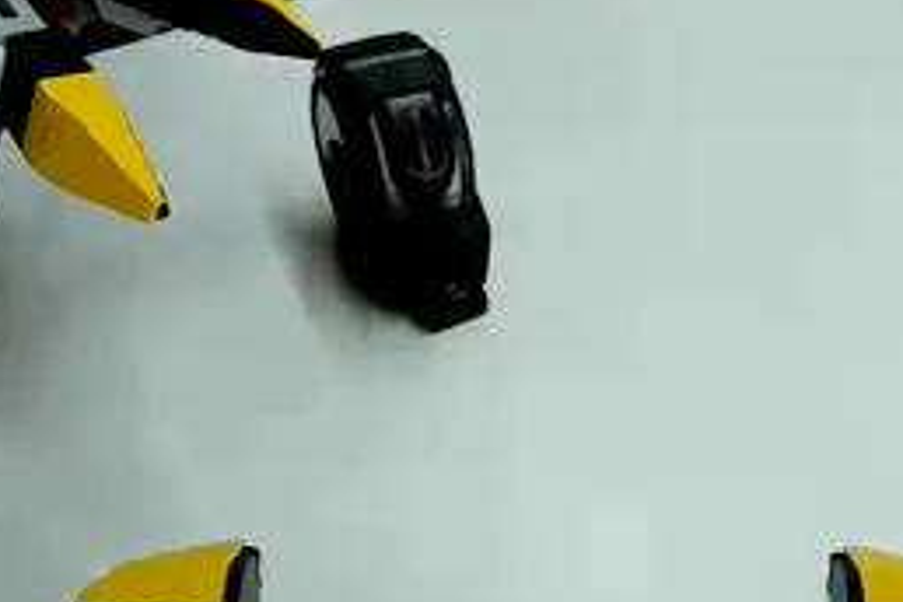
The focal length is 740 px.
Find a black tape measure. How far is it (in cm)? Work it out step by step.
Pixel: (383, 96)
Edge pixels: (370, 41), (436, 328)
Span in pixels = √((436 - 370)² + (328 - 41)²) = 294 px
Actual span ≈ 10.5 cm
Depth = focal length × actual span / span in pixels = 740 × 10.5 / 294 = 26.4 cm
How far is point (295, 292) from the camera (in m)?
0.27
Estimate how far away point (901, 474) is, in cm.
19.9
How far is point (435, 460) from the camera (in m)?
0.21
